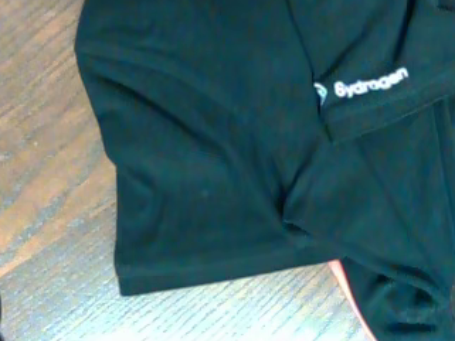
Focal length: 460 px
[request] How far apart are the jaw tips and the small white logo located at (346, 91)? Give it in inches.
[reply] 9 inches
